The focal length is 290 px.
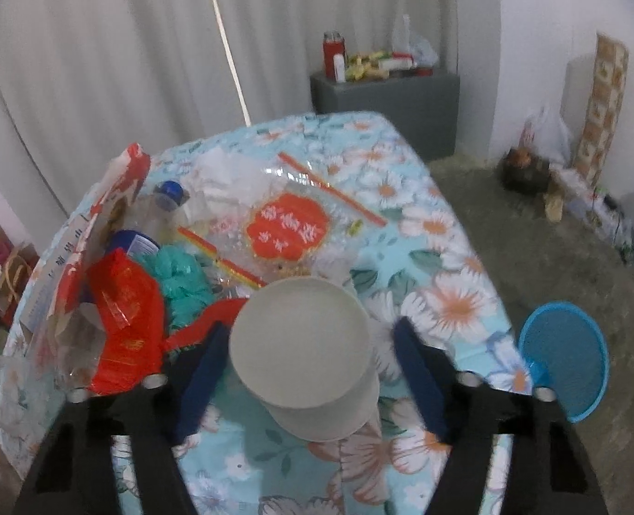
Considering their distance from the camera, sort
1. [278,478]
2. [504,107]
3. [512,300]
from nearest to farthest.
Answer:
1. [278,478]
2. [512,300]
3. [504,107]

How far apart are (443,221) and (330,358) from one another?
0.211m

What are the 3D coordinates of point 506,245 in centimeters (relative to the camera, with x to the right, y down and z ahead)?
(63.7, -3.6, 80.1)

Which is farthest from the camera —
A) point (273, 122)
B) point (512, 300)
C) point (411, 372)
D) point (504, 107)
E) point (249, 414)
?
point (504, 107)

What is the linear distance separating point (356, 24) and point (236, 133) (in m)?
0.976

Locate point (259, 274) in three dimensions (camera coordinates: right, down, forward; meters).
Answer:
(-0.041, 0.012, 0.197)

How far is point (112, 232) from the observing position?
0.211m

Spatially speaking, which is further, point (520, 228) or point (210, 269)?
point (520, 228)

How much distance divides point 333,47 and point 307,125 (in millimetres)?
708

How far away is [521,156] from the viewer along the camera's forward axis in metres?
0.918

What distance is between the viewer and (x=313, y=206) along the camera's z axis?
24.8 centimetres

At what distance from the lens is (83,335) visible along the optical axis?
14.6 centimetres

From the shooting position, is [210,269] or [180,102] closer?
[210,269]

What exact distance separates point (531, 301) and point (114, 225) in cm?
94.7

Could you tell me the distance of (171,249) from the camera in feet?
0.606

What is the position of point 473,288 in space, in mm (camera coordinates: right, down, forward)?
(125, 25, 201)

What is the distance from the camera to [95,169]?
0.966 m

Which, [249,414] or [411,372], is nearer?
[411,372]

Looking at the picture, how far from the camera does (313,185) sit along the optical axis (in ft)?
0.889

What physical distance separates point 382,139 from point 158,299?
351mm

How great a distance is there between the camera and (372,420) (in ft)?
0.483

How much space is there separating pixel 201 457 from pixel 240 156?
11.90 inches

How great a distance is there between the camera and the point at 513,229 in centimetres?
83.9
